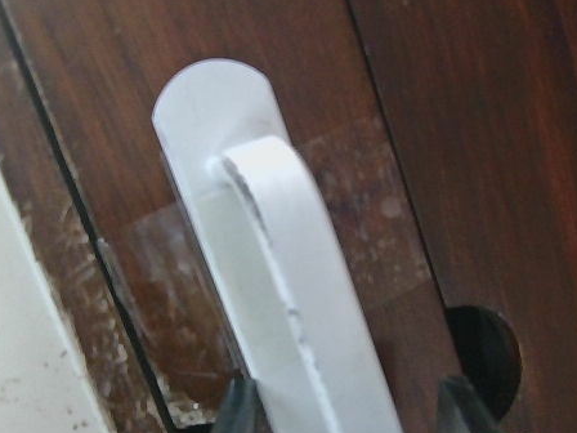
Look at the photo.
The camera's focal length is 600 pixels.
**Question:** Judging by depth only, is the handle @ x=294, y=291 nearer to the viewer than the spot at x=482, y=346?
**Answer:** Yes

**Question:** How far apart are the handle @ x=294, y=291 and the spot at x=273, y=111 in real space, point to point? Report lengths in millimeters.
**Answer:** 51mm

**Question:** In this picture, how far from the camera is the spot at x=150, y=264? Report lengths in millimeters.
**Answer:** 143mm

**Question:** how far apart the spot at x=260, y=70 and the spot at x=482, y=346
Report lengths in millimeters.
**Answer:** 98mm

